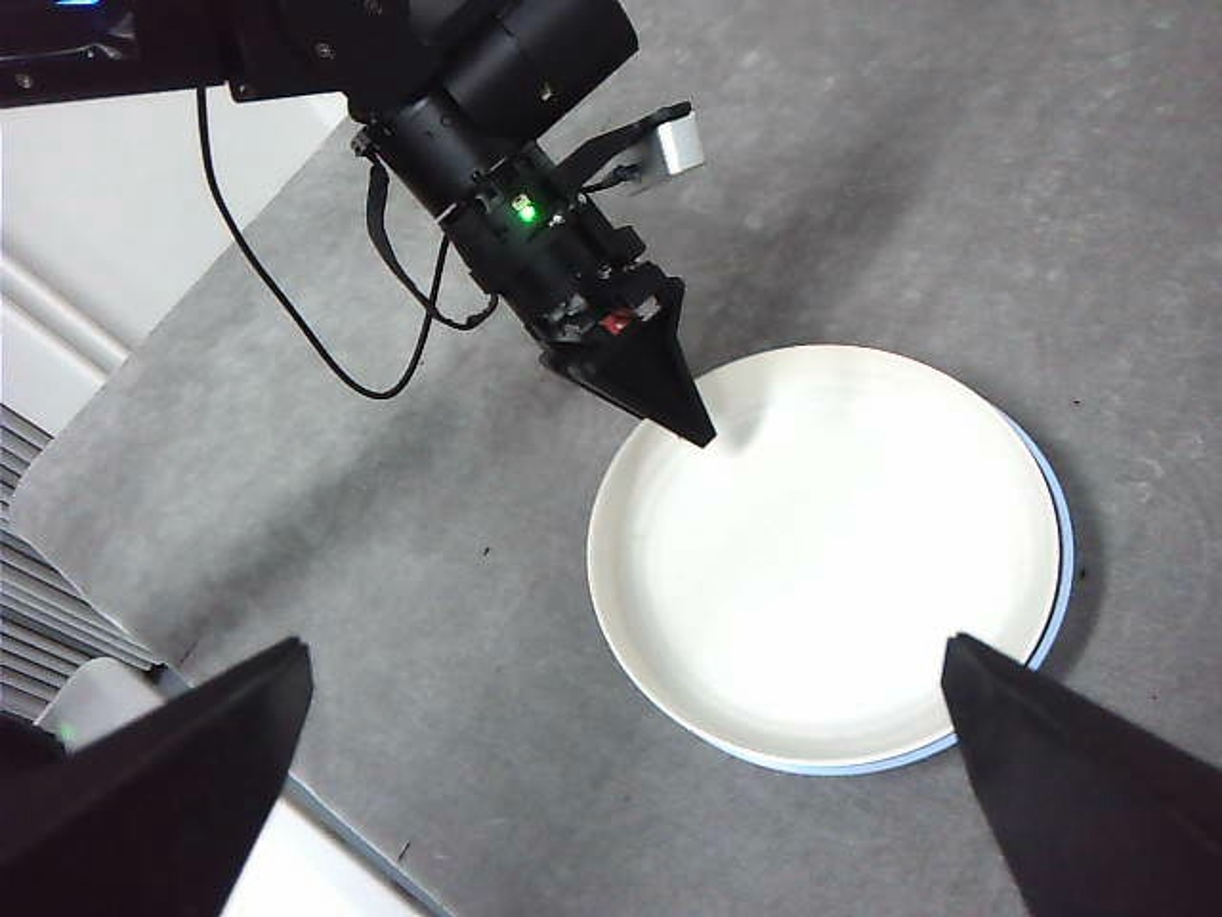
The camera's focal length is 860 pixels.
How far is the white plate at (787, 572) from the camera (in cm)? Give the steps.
Physical span ~ 19.9 cm
Edge pixels: (659, 707), (993, 407)
Span in pixels = sqrt((993 - 659)**2 + (707 - 407)**2) = 449 px
Depth = focal length * physical span / span in pixels = 860 * 19.9 / 449 = 38.1 cm
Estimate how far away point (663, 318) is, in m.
0.376
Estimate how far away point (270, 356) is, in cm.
68.6
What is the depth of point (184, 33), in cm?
29.5
